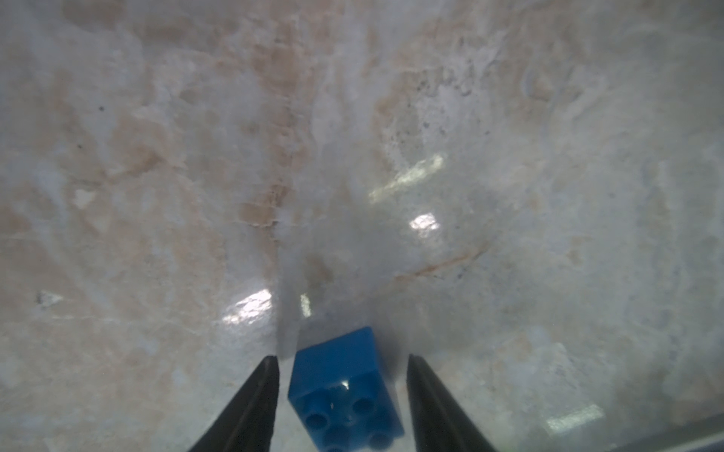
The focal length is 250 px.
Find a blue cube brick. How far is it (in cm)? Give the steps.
Pixel: (340, 400)
Edges: (296, 412), (385, 384)
Apparent size = sqrt((385 - 296)^2 + (412 - 384)^2) = 93 px
Real size ≈ 3.1 cm
Depth = focal length * real size / apparent size = 250 * 3.1 / 93 = 8.3 cm
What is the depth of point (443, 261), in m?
0.090
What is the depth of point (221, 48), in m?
0.070
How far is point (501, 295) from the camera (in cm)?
9.4
